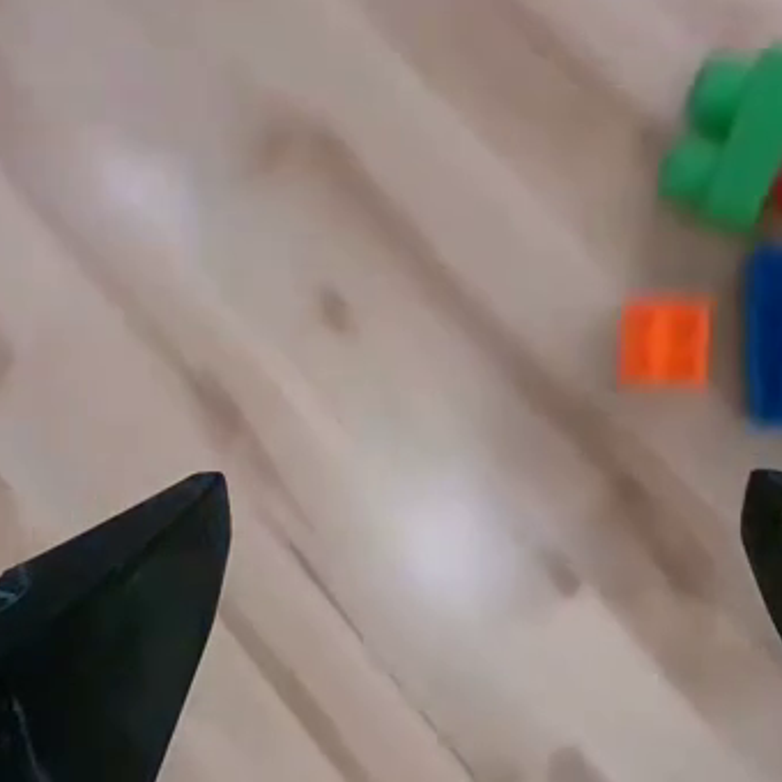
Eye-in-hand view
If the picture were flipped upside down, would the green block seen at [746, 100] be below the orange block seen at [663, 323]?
yes
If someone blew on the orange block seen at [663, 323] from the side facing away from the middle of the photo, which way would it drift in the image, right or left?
left
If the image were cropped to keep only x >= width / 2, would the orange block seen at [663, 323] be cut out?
no
